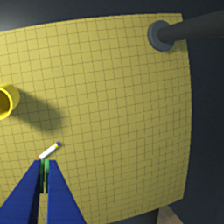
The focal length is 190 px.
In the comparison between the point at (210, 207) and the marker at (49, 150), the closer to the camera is the marker at (49, 150).
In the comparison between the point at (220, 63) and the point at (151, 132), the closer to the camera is the point at (151, 132).
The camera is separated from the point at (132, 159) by 59.5 centimetres.
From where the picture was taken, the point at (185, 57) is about 58.0 centimetres away.
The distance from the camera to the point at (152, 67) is 54.8 centimetres.
